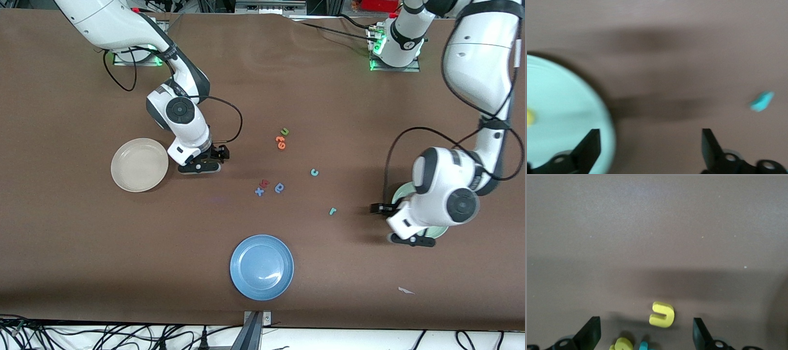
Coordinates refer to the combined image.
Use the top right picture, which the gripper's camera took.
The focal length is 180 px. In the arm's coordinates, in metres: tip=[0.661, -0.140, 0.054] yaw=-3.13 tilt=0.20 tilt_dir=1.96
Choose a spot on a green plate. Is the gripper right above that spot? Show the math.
Green plate: pixel (556, 124)
Spot straight below the gripper: (650, 102)
Error right in the image ~ -0.115 m
Error up in the image ~ -0.019 m
Image right, in the arm's axes = (cos(yaw), sin(yaw)) = (cos(-3.13), sin(-3.13)) = (-1.000, -0.012)
Image up, in the arm's axes = (-sin(yaw), cos(yaw)) = (0.012, -1.000)
Move = error right * image right + error up * image up = -0.115 * (-1.000, -0.012) + (-0.019) * (0.012, -1.000) = (0.115, 0.020) m
Goal = tip + move = (0.661, -0.140) + (0.115, 0.020) = (0.776, -0.120) m
Distance to move = sqrt(0.115**2 + 0.020**2) = 0.117 m
Lined up (within 0.02 m)? 0.117 >= 0.02, so no
